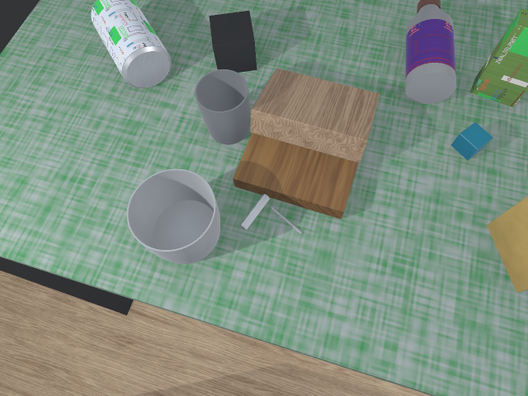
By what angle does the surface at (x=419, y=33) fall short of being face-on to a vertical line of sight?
About 43 deg.

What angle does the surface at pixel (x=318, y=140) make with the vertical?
About 16 deg.

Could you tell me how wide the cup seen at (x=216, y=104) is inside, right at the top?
About 5.7 cm.

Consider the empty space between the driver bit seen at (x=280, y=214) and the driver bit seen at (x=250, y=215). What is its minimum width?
About 0.7 cm.

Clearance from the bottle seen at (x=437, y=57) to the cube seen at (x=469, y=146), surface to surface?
About 4.7 cm.

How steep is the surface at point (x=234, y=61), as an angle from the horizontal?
About 90 deg.

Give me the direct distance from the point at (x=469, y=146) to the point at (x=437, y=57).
About 11.2 cm.

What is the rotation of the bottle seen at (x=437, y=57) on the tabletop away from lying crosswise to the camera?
About 81 deg.

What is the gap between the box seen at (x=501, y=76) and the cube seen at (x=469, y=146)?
About 6.4 cm.

